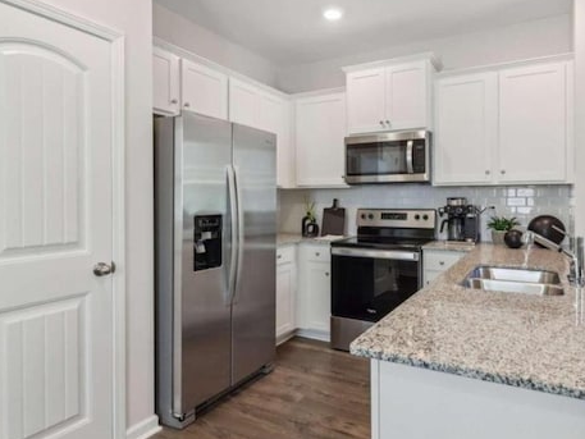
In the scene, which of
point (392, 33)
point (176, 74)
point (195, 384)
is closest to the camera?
point (195, 384)

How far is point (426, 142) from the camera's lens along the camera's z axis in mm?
3322

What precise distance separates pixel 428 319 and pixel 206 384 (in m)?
1.75

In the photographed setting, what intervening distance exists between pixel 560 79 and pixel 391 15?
1.36m

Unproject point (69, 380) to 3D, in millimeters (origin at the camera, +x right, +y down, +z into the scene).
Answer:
(-994, 724, 1940)

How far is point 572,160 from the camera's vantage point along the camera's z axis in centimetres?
289

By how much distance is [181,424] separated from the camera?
2.33 m

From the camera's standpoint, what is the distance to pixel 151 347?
2.31 metres

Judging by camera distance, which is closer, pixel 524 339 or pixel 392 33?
pixel 524 339

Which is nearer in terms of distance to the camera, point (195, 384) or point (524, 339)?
point (524, 339)

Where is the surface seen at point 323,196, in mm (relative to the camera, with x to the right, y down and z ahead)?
(331, -242, 4301)

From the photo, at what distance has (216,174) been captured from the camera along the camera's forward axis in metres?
2.50

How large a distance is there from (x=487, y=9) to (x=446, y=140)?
1017 mm

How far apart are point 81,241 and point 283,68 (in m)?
3.22

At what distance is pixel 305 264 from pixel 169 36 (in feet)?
7.13

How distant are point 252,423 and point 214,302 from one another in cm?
71

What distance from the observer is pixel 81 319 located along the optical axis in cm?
198

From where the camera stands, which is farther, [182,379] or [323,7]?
[323,7]

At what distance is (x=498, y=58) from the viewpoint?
3.39 metres

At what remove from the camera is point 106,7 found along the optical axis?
2.06 metres

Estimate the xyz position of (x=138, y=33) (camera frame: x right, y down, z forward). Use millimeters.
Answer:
(-794, -968, 2205)

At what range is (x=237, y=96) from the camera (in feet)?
11.2

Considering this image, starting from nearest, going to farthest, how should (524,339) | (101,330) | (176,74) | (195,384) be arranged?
(524,339), (101,330), (195,384), (176,74)
